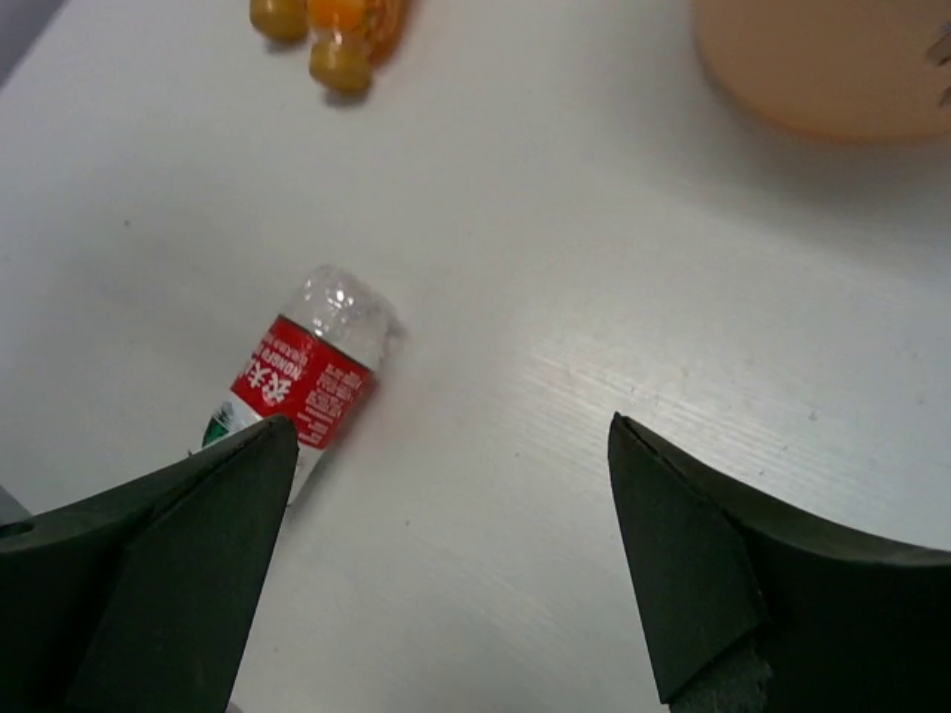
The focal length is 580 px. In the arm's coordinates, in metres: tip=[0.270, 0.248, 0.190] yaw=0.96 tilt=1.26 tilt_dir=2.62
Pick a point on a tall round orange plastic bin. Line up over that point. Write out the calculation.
Tall round orange plastic bin: pixel (847, 70)
Where the gripper would land: (551, 508)
Gap right in the image ≈ 0.157 m
Gap up in the image ≈ 0.189 m
Image right, in the arm's axes = (cos(yaw), sin(yaw)) = (cos(0.96), sin(0.96)) = (0.574, 0.819)
Image up, in the arm's axes = (-sin(yaw), cos(yaw)) = (-0.819, 0.574)
Move = gap right × image right + gap up × image up = 0.157 × (0.574, 0.819) + 0.189 × (-0.819, 0.574) = (-0.065, 0.237) m
Target = tip + move = (0.270, 0.248) + (-0.065, 0.237) = (0.205, 0.485) m
Distance to move = √((-0.065)² + 0.237²) = 0.246 m
Already lined up (within 0.02 m)? 0.246 ≥ 0.02, so no
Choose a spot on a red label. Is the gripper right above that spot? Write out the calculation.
Red label: pixel (299, 378)
Where the gripper would land: (551, 508)
Gap right in the image ≈ -0.118 m
Gap up in the image ≈ 0.062 m
Image right, in the arm's axes = (cos(yaw), sin(yaw)) = (cos(0.96), sin(0.96)) = (0.574, 0.819)
Image up, in the arm's axes = (-sin(yaw), cos(yaw)) = (-0.819, 0.574)
Move = gap right × image right + gap up × image up = -0.118 × (0.574, 0.819) + 0.062 × (-0.819, 0.574) = (-0.119, -0.061) m
Target = tip + move = (0.270, 0.248) + (-0.119, -0.061) = (0.151, 0.187) m
Distance to move = √((-0.119)² + (-0.061)²) = 0.134 m
Lined up (within 0.02 m)? 0.134 ≥ 0.02, so no
